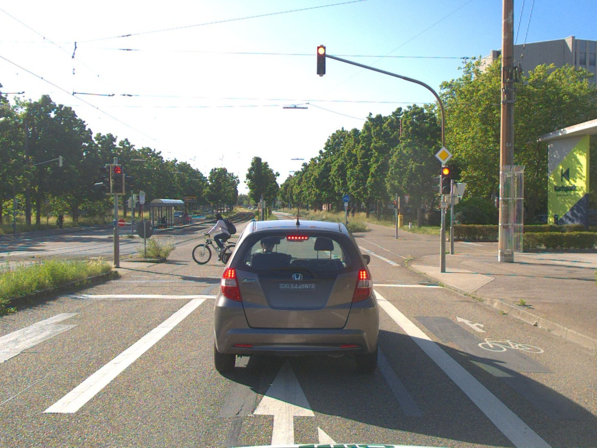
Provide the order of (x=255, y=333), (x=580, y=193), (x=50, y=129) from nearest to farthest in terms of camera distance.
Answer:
(x=255, y=333)
(x=580, y=193)
(x=50, y=129)

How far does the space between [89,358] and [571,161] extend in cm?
5009

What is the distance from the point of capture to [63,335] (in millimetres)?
8057

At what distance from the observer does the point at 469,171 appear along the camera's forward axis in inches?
2246

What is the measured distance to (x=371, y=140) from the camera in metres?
67.1

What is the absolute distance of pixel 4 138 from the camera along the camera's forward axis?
5626 centimetres

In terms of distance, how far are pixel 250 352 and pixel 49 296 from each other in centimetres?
751

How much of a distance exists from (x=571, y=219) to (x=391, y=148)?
2165 cm

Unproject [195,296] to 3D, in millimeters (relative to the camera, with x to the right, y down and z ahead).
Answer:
(-2083, 1393, 12241)

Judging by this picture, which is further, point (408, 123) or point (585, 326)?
point (408, 123)

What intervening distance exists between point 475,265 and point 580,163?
33177 millimetres

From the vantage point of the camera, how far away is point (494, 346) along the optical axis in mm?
7551

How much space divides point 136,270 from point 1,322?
8.95 metres

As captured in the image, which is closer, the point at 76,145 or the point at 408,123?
the point at 408,123

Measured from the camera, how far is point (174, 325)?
29.1 ft

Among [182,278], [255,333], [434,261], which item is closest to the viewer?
[255,333]

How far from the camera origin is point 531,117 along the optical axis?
52.9 metres

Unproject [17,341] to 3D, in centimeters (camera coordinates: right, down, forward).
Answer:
(-348, 139, 758)

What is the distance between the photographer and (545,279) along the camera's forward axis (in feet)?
50.9

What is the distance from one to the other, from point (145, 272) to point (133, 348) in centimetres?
1056

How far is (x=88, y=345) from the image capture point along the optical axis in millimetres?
7519

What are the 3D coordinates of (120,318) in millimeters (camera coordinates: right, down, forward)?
(-2812, 1416, 9601)

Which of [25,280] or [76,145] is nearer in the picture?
[25,280]
